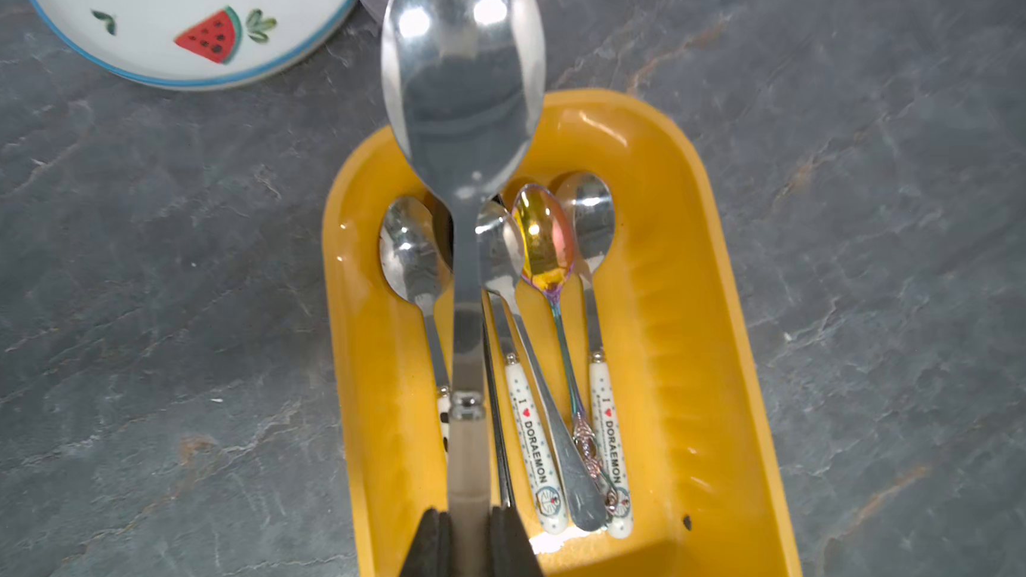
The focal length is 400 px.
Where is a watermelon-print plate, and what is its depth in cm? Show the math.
Pixel: (182, 12)
Edge pixels: (39, 12), (347, 12)
Size in pixels = 347 - 39 = 308 px
Physical size ≈ 16.7 cm
Distance from the camera = focal length * physical size / size in pixels = 400 * 16.7 / 308 = 21.7 cm
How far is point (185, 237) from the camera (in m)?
0.228
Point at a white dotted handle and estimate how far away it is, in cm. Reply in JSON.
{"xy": [604, 417], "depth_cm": 21.2}
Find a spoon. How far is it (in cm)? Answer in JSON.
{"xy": [545, 225], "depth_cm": 21.2}
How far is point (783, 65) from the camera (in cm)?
25.4
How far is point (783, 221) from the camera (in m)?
0.241
